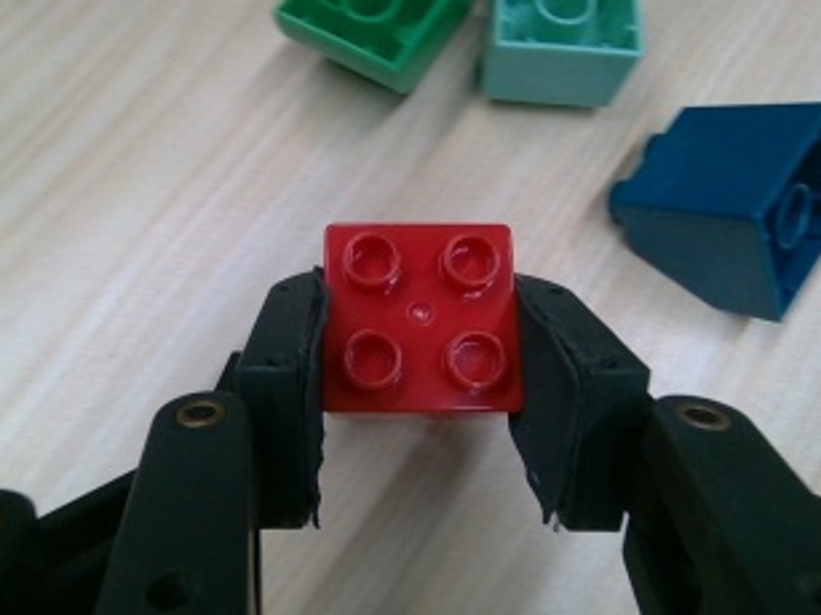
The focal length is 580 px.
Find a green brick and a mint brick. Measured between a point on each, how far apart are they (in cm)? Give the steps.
Green brick: pixel (375, 20), depth ≈ 12.8 cm
Mint brick: pixel (562, 28), depth ≈ 12.9 cm
Offset across the image ≈ 4.2 cm
Depth offset = 12.9 - 12.8 = 0.1 cm
Straight-line distance = √(offset across the image² + depth offset²) = √(4.2² + 0.1²) = 4.2 cm
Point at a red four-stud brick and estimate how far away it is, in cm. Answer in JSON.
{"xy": [421, 319], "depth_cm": 9.0}
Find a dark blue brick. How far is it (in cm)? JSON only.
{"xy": [742, 204], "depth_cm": 10.6}
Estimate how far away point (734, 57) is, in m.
0.15
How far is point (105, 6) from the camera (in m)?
0.16
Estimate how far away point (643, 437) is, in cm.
7.2
